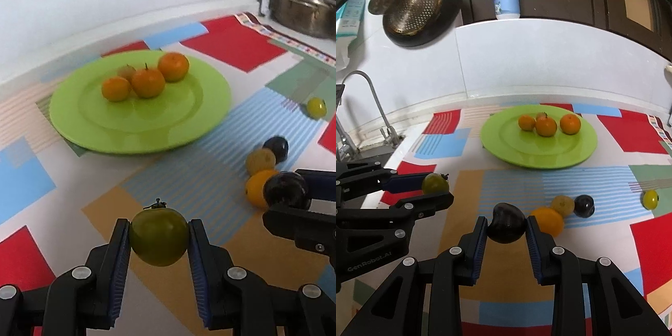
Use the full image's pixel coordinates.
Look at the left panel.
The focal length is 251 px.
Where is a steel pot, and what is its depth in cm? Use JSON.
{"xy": [304, 8], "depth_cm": 47.1}
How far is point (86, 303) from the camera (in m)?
0.07
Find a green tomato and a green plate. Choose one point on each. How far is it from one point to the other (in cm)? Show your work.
Green tomato: pixel (159, 242), depth ≈ 10.6 cm
Green plate: pixel (202, 113), depth ≈ 26.7 cm
Offset in the image plane ≈ 10.0 cm
Depth offset = 26.7 - 10.6 = 16.1 cm
Distance = √(offset in the image plane² + depth offset²) = √(10.0² + 16.1²) = 19.0 cm
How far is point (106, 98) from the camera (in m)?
0.30
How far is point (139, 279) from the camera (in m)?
0.17
